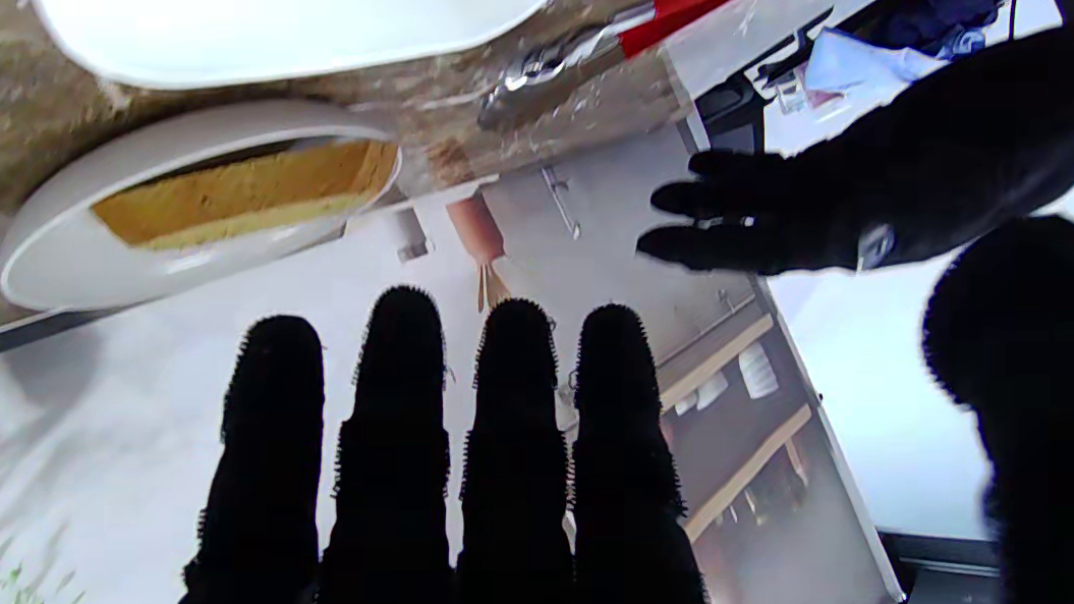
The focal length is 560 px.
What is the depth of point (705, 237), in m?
0.259
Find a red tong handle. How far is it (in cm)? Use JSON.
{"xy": [674, 12], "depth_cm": 42.2}
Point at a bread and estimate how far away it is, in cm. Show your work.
Location: (271, 190)
Opposite edges: (108, 227), (394, 164)
Span in the image = √((394 - 108)² + (227 - 164)²) = 293 px
Physical span ≈ 16.6 cm
Distance = focal length × physical span / span in the image = 560 × 16.6 / 293 = 31.7 cm
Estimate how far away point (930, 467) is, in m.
1.985
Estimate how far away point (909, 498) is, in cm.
211.7
